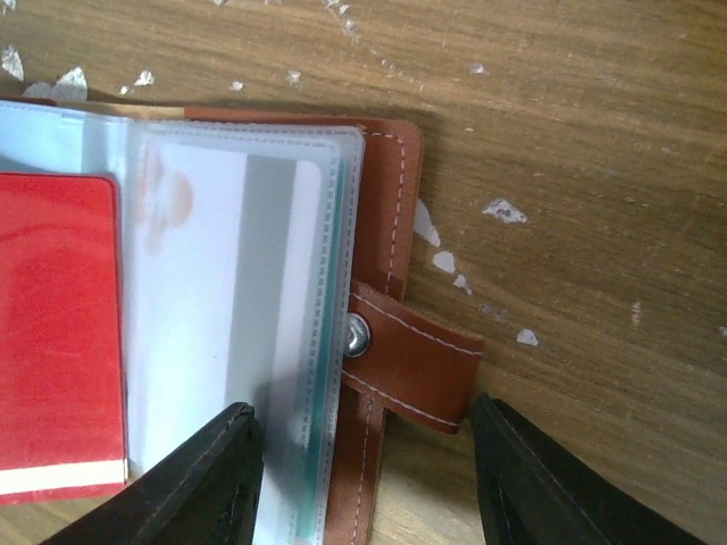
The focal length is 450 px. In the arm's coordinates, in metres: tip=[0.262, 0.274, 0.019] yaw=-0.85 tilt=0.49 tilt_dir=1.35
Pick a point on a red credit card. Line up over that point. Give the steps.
Red credit card: pixel (61, 400)
Spot straight below the gripper: (372, 421)
Error right in the picture ≈ -0.077 m
Error up in the picture ≈ 0.001 m
Picture right, in the arm's axes = (cos(yaw), sin(yaw)) = (cos(-0.85), sin(-0.85)) = (0.660, -0.751)
Picture up, in the arm's axes = (-sin(yaw), cos(yaw)) = (0.751, 0.660)
Move = error right · picture right + error up · picture up = -0.077 · (0.660, -0.751) + 0.001 · (0.751, 0.660) = (-0.050, 0.058) m
Goal = tip + move = (0.262, 0.274) + (-0.050, 0.058) = (0.212, 0.332) m
Distance to move = √((-0.050)² + 0.058²) = 0.077 m
Lined up to begin with (within 0.02 m)? 0.077 ≥ 0.02, so no
